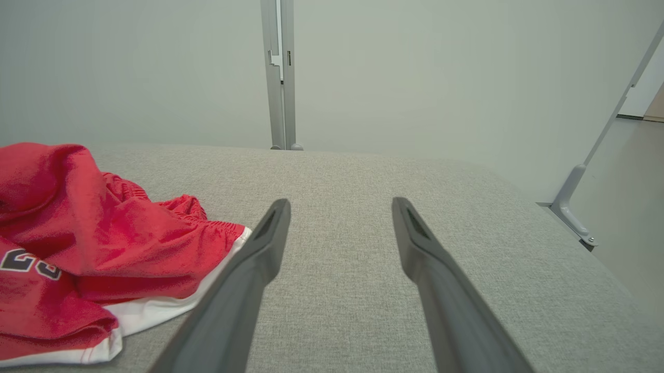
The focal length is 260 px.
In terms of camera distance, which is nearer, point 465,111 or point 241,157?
point 241,157

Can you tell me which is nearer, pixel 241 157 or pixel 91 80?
pixel 241 157

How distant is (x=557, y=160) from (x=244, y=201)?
0.99 meters

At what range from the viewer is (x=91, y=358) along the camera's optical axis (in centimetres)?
15.7

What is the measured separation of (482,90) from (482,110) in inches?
2.26

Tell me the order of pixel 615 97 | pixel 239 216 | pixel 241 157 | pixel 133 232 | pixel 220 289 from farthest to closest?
pixel 615 97, pixel 241 157, pixel 239 216, pixel 133 232, pixel 220 289

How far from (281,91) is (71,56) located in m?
0.57

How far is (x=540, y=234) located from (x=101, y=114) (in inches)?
42.04

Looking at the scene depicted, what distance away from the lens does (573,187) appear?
33.48 inches

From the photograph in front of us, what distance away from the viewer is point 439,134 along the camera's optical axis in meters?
0.78

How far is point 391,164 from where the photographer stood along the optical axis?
0.43 m

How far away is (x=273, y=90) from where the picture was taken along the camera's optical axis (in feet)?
2.34

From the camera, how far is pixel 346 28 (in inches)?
25.12

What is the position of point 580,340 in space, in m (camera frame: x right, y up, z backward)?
(0.202, -0.126, -0.197)

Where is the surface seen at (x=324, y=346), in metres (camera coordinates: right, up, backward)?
(-0.005, -0.115, -0.181)

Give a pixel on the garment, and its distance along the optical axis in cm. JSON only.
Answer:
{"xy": [93, 244], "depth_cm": 16.8}

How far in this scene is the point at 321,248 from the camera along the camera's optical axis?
25.3 centimetres

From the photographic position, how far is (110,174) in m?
0.25
